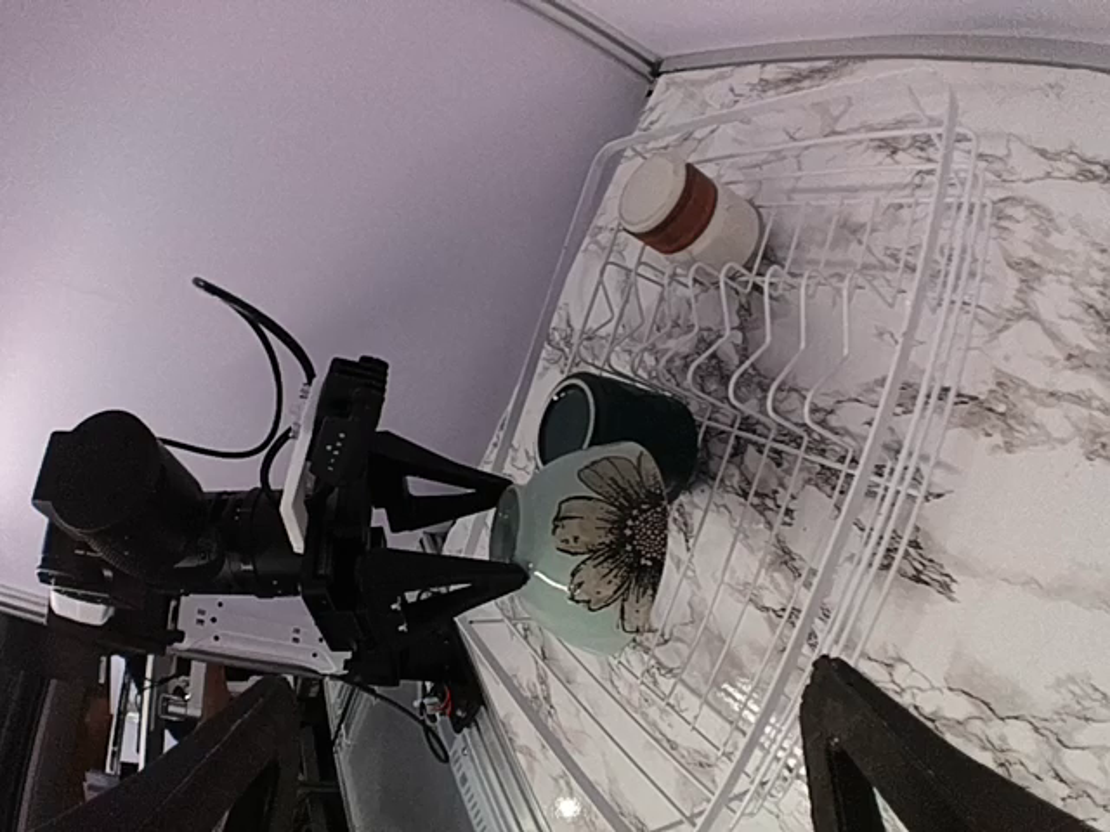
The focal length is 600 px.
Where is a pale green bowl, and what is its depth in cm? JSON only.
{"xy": [583, 527], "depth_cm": 27.4}
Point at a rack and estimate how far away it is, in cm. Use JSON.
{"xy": [816, 356], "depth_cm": 37.0}
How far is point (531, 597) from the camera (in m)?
0.285
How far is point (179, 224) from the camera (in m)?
0.568
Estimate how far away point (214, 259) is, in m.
0.597
